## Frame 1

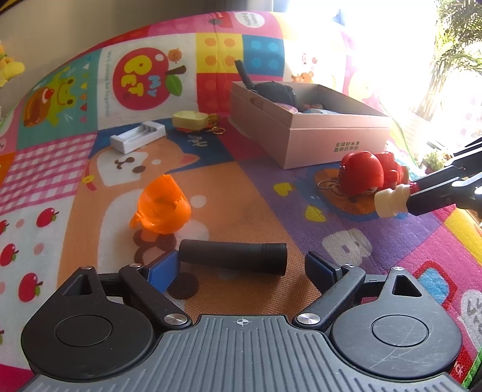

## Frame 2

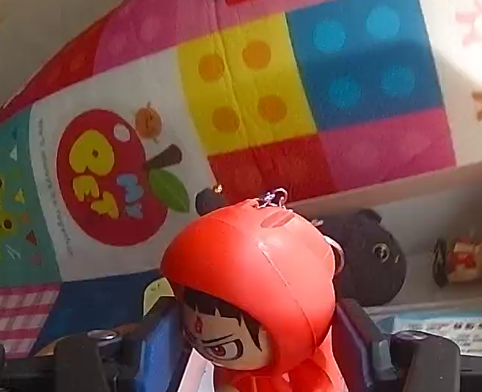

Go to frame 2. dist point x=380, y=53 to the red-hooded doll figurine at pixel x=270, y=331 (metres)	0.30
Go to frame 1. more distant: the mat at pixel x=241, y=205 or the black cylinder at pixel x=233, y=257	mat
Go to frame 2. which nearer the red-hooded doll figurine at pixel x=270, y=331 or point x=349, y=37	red-hooded doll figurine at pixel x=270, y=331
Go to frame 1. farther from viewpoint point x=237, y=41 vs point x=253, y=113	point x=237, y=41
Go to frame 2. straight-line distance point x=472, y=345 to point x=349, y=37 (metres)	0.23
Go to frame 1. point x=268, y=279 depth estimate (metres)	0.15
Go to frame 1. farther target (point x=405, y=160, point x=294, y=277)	point x=405, y=160
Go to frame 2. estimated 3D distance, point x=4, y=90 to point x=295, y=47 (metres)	1.07
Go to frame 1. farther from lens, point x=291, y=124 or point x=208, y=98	point x=208, y=98
